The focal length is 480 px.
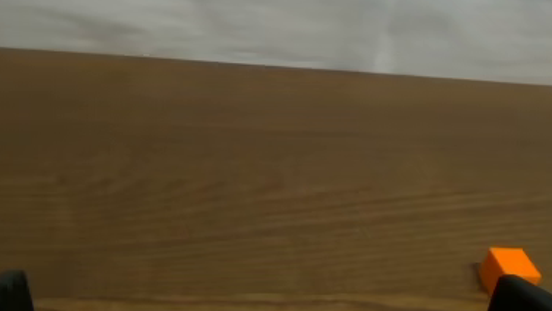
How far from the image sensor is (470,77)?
2.289 feet

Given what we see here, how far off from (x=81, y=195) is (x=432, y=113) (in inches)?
16.31

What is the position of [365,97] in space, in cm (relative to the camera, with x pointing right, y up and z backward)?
(11.2, 7.3, -60.1)

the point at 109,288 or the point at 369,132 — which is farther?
the point at 369,132

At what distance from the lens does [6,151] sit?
1.326ft

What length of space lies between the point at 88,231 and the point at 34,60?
0.315 m

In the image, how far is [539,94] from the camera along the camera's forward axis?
692 millimetres

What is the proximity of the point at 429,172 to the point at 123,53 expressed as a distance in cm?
40.3

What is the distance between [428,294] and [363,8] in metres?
0.397

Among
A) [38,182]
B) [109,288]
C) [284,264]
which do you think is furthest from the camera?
[38,182]

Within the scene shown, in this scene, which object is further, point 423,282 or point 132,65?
point 132,65

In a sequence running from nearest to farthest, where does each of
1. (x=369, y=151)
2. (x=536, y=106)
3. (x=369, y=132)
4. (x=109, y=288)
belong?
(x=109, y=288) → (x=369, y=151) → (x=369, y=132) → (x=536, y=106)

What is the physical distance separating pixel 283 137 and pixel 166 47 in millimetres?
227

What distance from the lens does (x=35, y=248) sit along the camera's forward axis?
322mm

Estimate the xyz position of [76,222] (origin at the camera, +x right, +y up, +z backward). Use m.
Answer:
(-0.148, -0.049, -0.348)

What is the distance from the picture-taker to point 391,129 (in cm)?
53.8

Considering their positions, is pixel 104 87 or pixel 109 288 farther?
pixel 104 87

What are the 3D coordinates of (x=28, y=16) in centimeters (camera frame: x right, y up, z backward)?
(-30.6, 17.1, -56.2)

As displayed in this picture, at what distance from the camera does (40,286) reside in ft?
0.974

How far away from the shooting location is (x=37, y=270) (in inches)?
12.11

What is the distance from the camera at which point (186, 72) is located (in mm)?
588

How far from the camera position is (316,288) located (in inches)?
13.05

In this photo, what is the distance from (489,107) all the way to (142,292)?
50.8 cm
